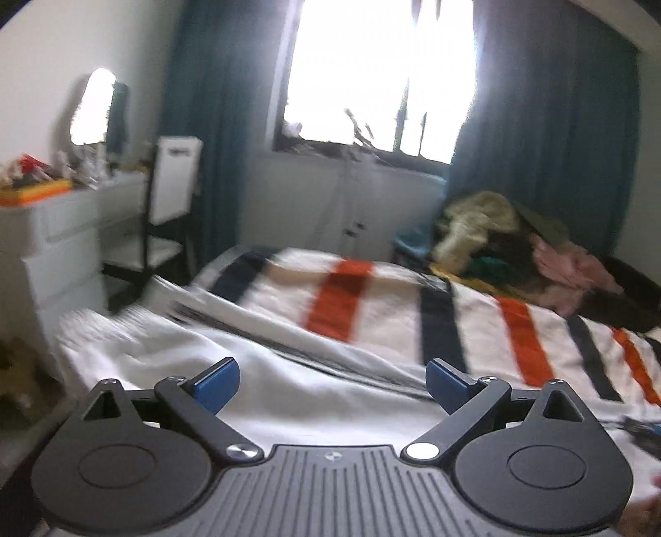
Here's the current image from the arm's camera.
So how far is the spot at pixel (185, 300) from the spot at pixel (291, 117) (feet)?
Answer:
It's about 5.5 ft.
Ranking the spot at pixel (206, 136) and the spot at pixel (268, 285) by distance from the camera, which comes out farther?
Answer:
That's the spot at pixel (206, 136).
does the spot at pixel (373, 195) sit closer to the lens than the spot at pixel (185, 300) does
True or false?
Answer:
false
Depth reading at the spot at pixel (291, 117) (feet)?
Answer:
The camera is 5.5 ft from the spot at pixel (291, 117).
